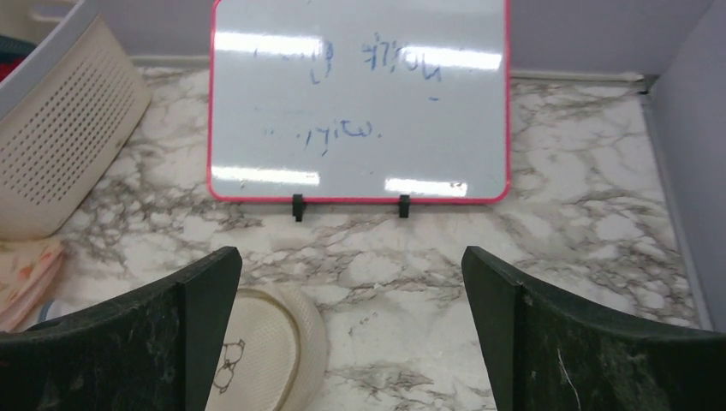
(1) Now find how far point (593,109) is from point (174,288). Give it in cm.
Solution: 67.5 cm or so.
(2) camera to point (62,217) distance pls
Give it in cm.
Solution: It's roughly 56.1 cm from the lens.
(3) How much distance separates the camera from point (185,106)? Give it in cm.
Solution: It's 68.4 cm away.
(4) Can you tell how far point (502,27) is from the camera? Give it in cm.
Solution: Somewhere near 50.1 cm.
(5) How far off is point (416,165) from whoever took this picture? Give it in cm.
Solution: Maybe 50.5 cm.
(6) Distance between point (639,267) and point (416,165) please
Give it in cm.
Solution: roughly 30.8 cm
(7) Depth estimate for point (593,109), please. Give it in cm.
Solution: Depth: 59.5 cm.
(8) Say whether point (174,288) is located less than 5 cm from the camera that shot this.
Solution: No.
